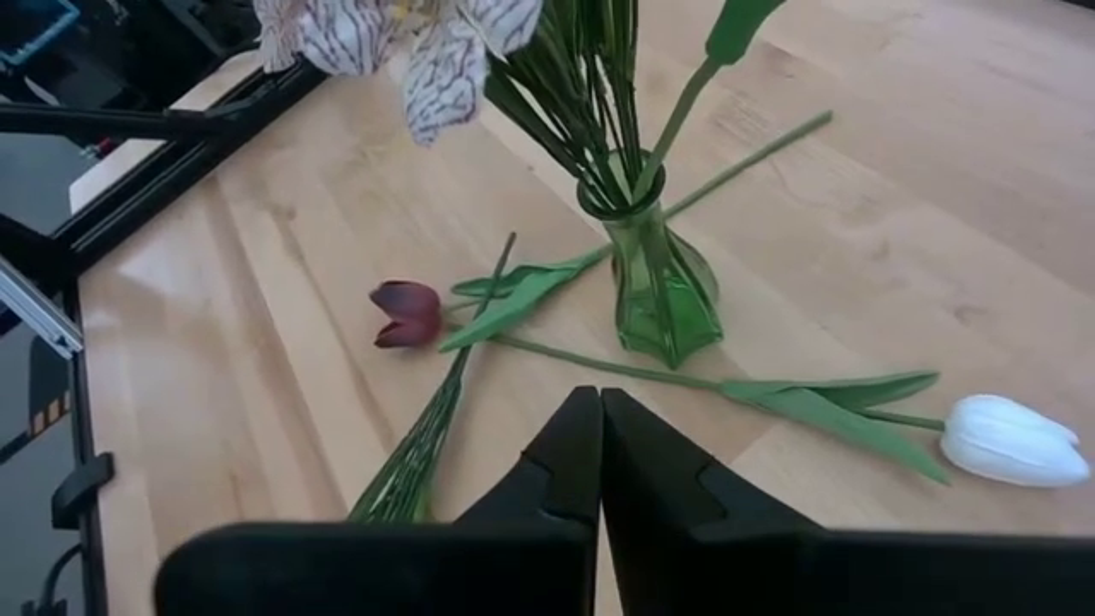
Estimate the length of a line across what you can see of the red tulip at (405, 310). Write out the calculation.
Physical size ~ 4.4 cm
Edges: (403, 280), (408, 345)
Size in the image = sqrt((408 - 403)**2 + (345 - 280)**2) = 65 px
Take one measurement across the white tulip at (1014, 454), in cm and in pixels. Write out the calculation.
Physical size ~ 3.1 cm
Edges: (1006, 481), (1030, 409)
Size in the image = sqrt((1030 - 1006)**2 + (481 - 409)**2) = 76 px
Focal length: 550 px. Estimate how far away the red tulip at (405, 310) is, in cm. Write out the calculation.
Depth = focal length * physical size / size in the image = 550 * 4.4 / 65 = 37.2 cm
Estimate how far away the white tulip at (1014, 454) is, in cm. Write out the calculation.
Depth = focal length * physical size / size in the image = 550 * 3.1 / 76 = 22.4 cm
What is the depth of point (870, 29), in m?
0.370
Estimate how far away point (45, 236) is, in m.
0.557
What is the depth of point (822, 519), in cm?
25.4
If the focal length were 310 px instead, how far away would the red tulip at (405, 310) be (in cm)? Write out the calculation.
Depth = focal length * physical size / size in the image = 310 * 4.4 / 65 = 21.0 cm
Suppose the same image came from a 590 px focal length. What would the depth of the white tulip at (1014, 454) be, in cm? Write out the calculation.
Depth = focal length * physical size / size in the image = 590 * 3.1 / 76 = 24.1 cm
